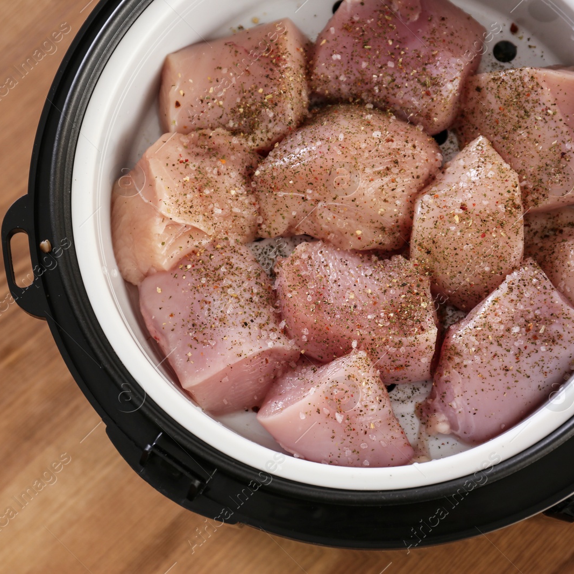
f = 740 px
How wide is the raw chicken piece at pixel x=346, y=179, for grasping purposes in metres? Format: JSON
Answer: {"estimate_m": 0.069}
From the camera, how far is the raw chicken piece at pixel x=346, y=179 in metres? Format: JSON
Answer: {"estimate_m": 0.272}
